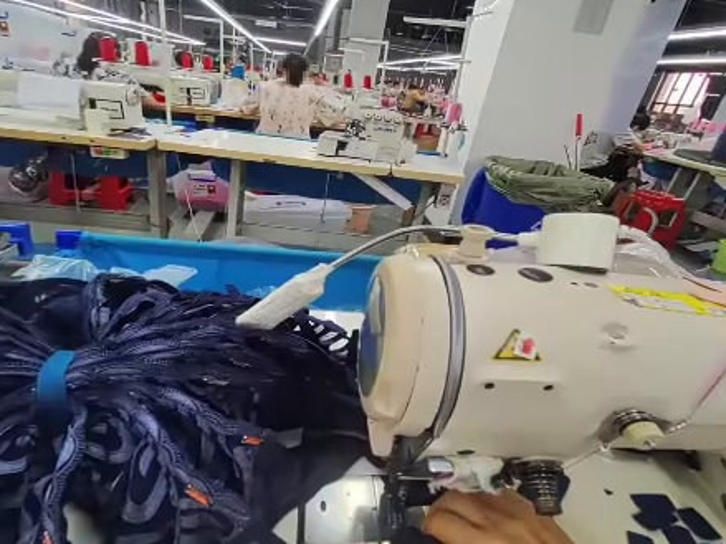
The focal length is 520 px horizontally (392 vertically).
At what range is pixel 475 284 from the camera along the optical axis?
0.789 feet

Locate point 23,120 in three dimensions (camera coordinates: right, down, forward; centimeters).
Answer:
(-123.2, -72.7, 192.8)

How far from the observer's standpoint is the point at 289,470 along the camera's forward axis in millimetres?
375

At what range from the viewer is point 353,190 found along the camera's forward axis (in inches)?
91.67

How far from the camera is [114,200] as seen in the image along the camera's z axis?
3445mm

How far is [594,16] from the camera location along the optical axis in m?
2.422

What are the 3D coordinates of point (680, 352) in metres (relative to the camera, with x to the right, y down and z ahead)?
(0.140, 0.047, 0.230)

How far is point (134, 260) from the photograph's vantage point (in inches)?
33.88

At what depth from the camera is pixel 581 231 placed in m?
0.295

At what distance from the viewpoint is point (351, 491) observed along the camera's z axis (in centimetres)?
37.5

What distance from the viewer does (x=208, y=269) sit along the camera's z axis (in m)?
0.864
